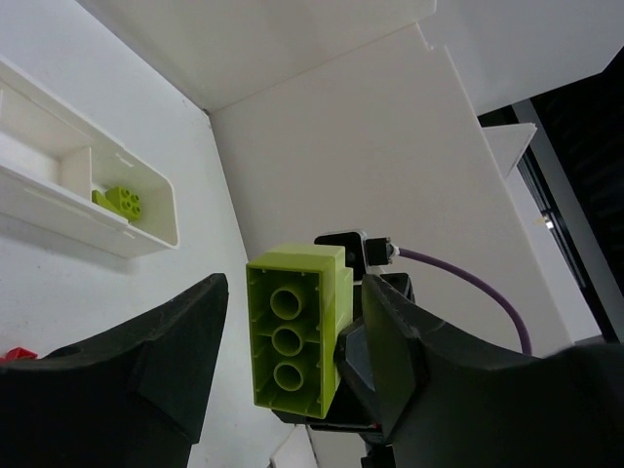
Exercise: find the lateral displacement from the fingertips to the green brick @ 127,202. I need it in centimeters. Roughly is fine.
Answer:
21 to the left
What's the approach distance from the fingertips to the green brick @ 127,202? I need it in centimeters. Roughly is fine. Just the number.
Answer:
22
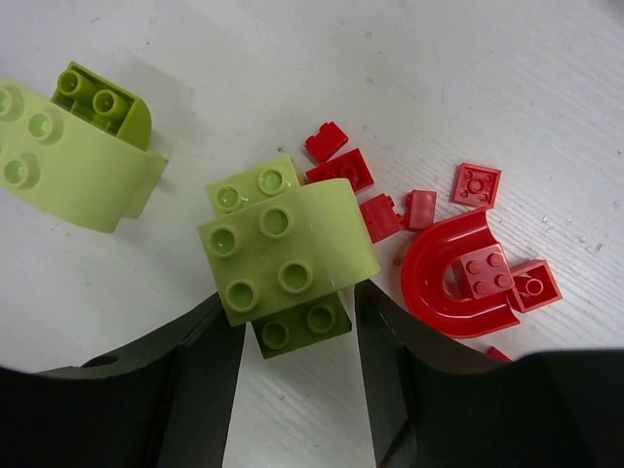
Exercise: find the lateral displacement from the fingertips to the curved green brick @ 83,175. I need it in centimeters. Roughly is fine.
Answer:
7 to the left
